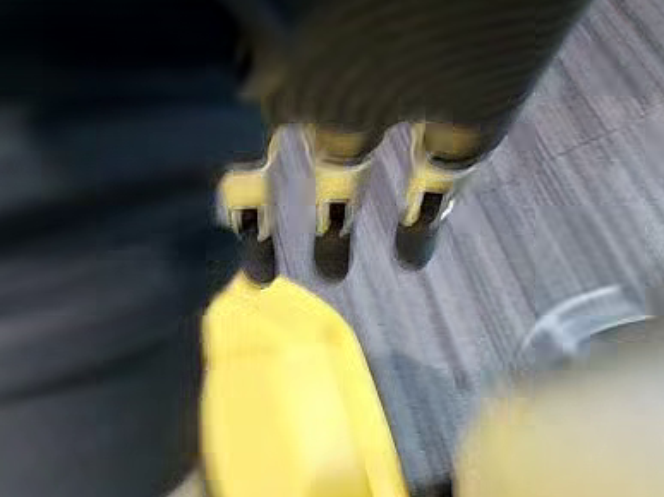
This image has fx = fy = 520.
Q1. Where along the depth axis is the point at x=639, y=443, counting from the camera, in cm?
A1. about 12.6cm

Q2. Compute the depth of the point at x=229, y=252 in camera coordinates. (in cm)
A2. about 6.1cm

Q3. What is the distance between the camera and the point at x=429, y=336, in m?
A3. about 0.643m

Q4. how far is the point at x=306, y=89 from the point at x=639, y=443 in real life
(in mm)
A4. about 116mm

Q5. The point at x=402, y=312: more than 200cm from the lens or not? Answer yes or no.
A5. no

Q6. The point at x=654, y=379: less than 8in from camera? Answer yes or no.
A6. yes

